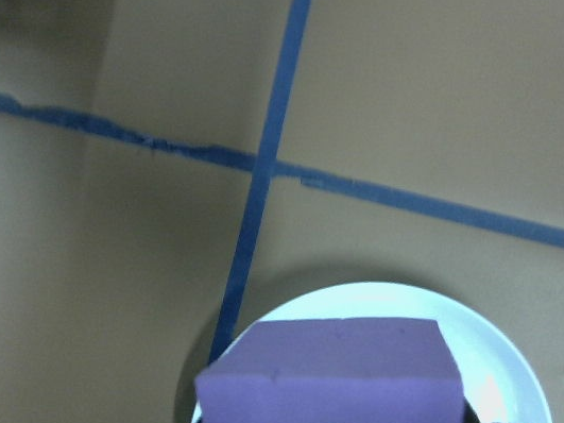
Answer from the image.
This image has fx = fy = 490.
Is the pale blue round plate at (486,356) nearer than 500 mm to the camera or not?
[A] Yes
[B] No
A
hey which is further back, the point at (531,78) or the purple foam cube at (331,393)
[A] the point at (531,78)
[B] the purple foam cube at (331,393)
A
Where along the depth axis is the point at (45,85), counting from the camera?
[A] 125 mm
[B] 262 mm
B
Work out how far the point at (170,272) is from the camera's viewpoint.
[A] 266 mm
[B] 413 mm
A
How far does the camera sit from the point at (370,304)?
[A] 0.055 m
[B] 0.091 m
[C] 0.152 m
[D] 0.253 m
D
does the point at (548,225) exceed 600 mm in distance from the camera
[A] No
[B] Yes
A
